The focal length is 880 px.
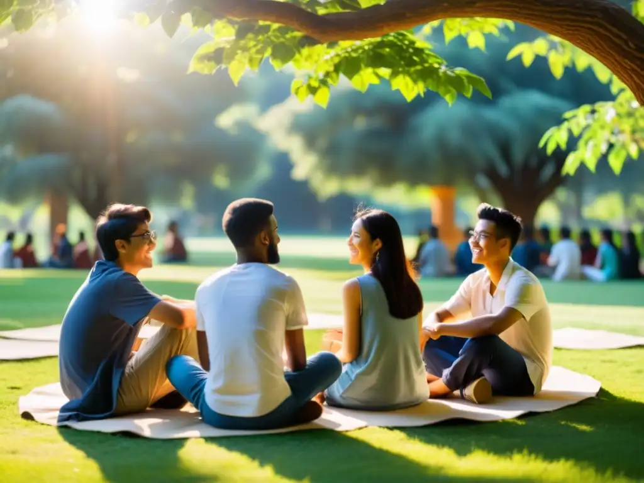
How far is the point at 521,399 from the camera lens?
5680 mm

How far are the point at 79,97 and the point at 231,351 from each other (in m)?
23.9

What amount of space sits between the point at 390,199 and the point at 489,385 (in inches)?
1477

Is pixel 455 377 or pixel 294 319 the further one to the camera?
pixel 455 377

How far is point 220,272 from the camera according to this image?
4.71 meters

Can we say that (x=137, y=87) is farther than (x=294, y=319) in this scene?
Yes

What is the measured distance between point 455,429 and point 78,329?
219 cm

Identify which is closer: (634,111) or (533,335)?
(533,335)

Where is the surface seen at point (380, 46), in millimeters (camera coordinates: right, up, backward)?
(475, 1571, -7074)

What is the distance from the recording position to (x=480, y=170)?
2392cm

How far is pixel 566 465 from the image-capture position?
4.04m

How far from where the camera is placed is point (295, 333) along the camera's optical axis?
186 inches

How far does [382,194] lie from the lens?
34.4 metres

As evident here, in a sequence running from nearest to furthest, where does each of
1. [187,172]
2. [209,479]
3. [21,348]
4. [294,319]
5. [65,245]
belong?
1. [209,479]
2. [294,319]
3. [21,348]
4. [65,245]
5. [187,172]

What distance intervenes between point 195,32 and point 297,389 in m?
2.90

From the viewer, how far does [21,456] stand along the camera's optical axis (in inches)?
166

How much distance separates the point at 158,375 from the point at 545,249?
16.5 m

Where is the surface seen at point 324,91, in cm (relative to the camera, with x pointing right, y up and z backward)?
(2, 123, -716)

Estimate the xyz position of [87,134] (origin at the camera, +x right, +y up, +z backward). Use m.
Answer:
(-7.36, 3.36, -27.45)

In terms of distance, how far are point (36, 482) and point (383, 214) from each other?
8.00 feet

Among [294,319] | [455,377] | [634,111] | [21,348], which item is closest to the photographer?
[294,319]

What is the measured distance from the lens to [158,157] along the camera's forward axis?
2903cm

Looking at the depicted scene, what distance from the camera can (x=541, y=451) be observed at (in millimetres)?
4312
